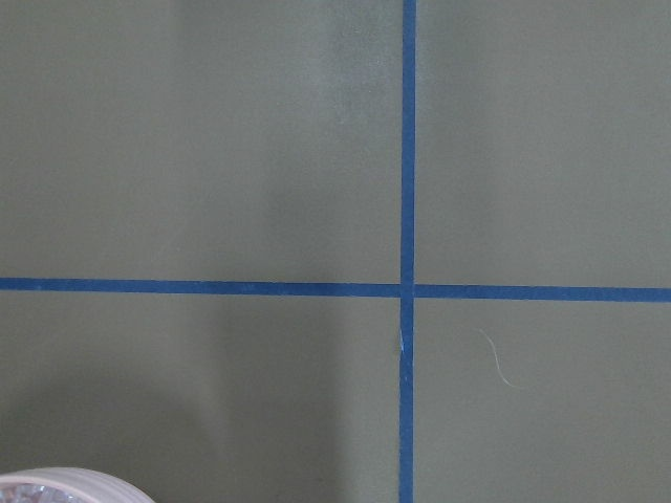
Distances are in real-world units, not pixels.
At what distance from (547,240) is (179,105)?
306mm

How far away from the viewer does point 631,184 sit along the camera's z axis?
0.36 m

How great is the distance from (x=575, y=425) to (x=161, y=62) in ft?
1.39

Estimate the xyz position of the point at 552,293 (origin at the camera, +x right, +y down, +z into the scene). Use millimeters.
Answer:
(159, 32, 357)

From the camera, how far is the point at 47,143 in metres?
0.40

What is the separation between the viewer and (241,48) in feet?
1.29

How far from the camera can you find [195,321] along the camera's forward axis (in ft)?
1.23

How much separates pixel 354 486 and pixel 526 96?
1.050ft

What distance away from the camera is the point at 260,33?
0.39m

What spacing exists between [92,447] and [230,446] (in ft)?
0.35

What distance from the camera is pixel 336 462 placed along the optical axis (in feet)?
1.17

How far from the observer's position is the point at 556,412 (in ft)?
1.15

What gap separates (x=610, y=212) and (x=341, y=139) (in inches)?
8.23

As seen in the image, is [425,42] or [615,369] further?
[425,42]

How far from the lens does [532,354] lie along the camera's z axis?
0.35 m

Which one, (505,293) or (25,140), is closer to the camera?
(505,293)

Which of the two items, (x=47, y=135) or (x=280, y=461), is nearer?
(x=280, y=461)

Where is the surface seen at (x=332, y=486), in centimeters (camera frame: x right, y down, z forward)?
(-0.3, 17.4, 35.5)

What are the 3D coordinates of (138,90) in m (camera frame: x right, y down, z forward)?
(-0.162, -0.130, 0.396)

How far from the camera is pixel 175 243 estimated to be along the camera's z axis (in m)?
0.38

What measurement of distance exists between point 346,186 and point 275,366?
0.487 feet
